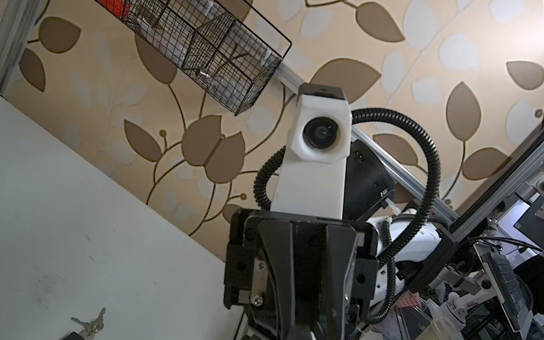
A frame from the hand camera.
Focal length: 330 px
sensor-to-surface at [264, 120] distance (mm): 754
camera depth of the surface at [124, 102] (mm): 799
the surface at [543, 77] distance from lens (mm): 626
depth of the surface at [202, 302] (mm): 650
camera depth of the surface at [29, 195] (mm): 608
the surface at [11, 41] observed depth (mm): 771
viewer distance to the surface at [290, 336] (mm): 99
